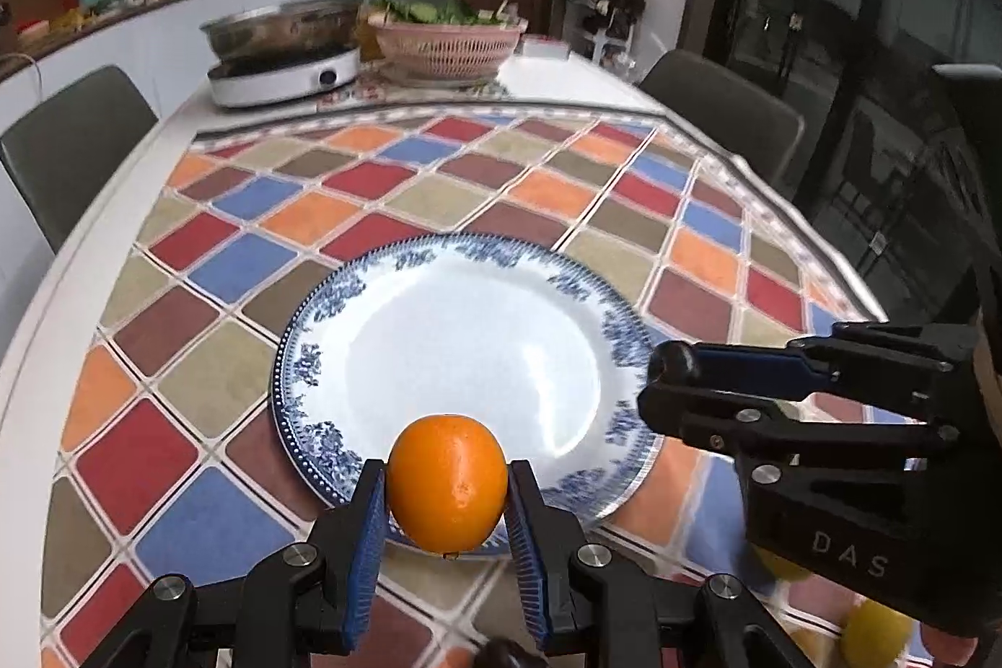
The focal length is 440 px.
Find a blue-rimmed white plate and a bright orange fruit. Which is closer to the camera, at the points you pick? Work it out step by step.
Blue-rimmed white plate: pixel (496, 330), depth: about 26.3 cm
Bright orange fruit: pixel (444, 464), depth: about 10.8 cm
Compare the depths: 10.8 < 26.3
Closer to the camera: bright orange fruit
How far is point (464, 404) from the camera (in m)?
0.231
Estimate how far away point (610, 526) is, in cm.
19.2
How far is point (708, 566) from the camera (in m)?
0.175
